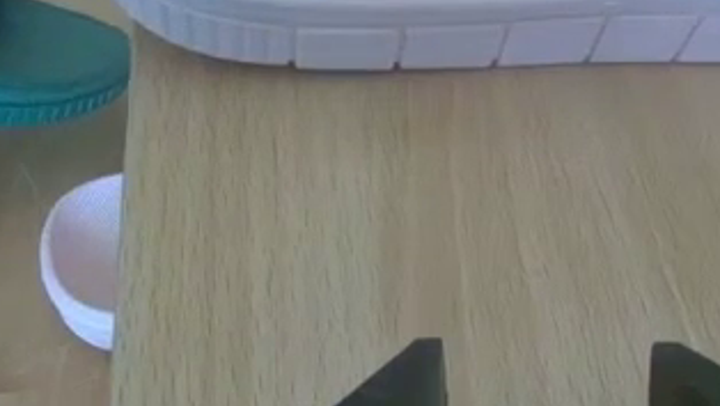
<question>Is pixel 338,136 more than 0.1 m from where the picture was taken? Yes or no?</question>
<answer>Yes.</answer>
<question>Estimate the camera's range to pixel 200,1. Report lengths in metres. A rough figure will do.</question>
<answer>0.17 m.</answer>
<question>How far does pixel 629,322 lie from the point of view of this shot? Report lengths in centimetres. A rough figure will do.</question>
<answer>15 cm.</answer>
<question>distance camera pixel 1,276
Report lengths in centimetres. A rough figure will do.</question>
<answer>32 cm.</answer>
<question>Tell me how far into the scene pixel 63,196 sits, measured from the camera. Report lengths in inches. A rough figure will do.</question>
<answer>14 in.</answer>
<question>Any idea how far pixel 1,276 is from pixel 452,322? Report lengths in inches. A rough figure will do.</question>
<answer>9 in.</answer>
